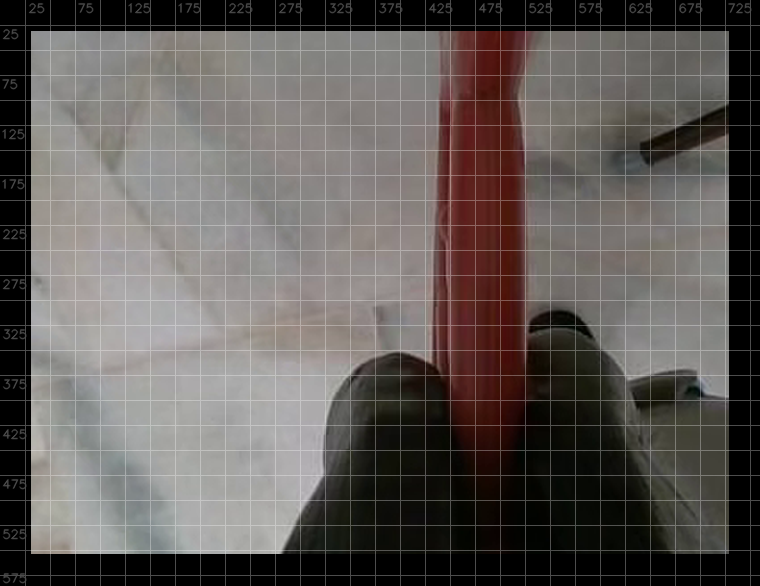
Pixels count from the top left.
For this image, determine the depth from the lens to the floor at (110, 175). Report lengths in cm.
about 69.3cm
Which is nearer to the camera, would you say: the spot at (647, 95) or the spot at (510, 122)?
the spot at (510, 122)
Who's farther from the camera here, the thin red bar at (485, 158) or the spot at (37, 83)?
the spot at (37, 83)
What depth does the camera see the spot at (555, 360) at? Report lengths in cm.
about 7.7cm
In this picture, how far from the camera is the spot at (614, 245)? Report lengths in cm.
about 61.6cm
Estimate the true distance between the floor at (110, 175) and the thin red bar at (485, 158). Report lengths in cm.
about 67.5cm
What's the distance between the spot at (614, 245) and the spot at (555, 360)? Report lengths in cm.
about 57.2cm
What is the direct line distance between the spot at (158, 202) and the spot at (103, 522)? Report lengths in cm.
about 31.2cm
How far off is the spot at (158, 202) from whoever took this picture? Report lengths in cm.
about 68.5cm
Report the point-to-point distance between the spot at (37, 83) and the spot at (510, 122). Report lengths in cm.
about 73.3cm
